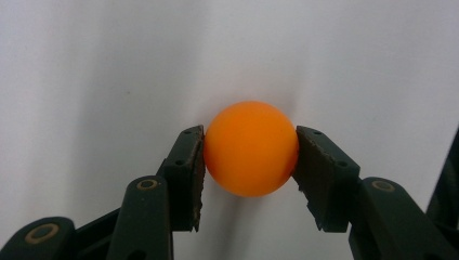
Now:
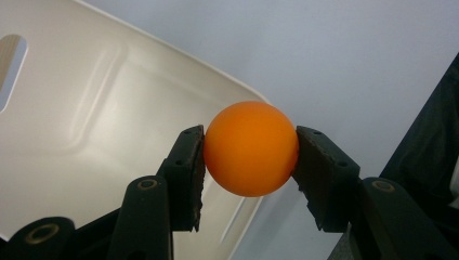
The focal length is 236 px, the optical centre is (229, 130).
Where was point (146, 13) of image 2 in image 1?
out of view
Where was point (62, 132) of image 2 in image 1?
out of view
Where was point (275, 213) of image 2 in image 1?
out of view
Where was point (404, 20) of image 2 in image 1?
[341, 78]
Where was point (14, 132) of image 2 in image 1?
out of view
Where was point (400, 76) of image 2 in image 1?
hidden
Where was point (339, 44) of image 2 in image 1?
hidden
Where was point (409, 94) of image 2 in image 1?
hidden
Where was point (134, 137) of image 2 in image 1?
out of view
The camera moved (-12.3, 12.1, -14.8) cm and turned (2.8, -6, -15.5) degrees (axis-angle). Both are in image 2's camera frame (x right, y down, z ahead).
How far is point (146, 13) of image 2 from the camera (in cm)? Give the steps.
In image 1: out of view, so can't triangulate
Depth by eye ≈ 30.2 cm
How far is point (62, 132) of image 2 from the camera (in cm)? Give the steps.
In image 1: out of view, so can't triangulate
Depth by eye ≈ 29.9 cm
